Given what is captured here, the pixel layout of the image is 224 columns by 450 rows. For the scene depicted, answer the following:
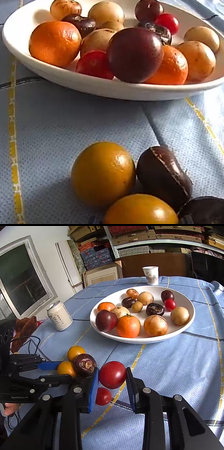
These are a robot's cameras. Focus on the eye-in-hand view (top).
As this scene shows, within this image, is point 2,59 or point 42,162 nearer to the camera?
point 42,162

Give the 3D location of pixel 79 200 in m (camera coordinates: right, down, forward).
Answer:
(-0.020, 0.052, 0.141)

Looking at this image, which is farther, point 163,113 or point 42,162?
point 163,113

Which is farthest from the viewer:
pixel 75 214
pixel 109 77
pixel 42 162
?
pixel 109 77

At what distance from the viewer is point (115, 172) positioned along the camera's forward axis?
0.12 meters

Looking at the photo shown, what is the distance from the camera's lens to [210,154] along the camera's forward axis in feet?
0.58

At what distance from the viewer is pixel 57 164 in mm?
158

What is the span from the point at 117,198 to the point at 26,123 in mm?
98

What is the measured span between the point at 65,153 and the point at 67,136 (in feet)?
0.05

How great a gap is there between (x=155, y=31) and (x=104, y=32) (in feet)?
0.28

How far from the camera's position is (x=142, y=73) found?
0.16 m

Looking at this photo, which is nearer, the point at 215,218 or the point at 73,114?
the point at 215,218

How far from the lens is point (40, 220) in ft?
0.42

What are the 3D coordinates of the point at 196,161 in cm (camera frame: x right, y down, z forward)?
(6.2, 3.6, 17.2)

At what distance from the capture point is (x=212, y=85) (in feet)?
0.61

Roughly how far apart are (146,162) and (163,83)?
0.08 m

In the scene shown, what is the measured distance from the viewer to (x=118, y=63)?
0.16 m

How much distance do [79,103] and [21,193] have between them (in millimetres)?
89

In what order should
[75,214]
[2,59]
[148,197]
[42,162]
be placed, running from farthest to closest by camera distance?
[2,59] → [42,162] → [75,214] → [148,197]

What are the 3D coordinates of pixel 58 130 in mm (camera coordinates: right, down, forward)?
(-40, 12, 180)

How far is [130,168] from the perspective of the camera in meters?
0.13

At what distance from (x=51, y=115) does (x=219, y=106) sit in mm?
157

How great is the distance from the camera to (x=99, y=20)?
0.29 meters
